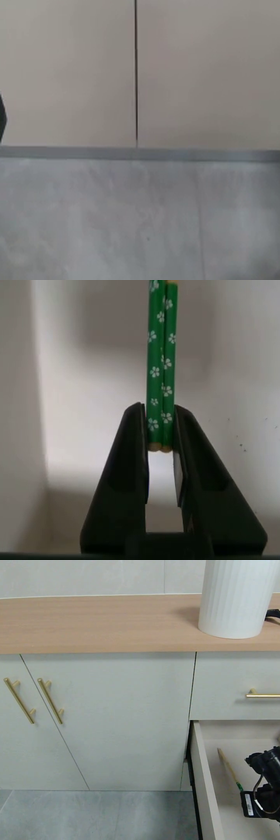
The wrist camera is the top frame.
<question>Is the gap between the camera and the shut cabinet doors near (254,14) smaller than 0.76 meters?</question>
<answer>yes</answer>
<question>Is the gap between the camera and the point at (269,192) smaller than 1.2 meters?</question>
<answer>yes</answer>
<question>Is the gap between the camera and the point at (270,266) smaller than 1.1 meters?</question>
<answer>yes</answer>
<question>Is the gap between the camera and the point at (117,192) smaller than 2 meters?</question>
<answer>yes</answer>
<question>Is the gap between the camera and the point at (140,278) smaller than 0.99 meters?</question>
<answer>yes</answer>
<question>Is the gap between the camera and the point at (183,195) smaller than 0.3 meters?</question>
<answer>no</answer>
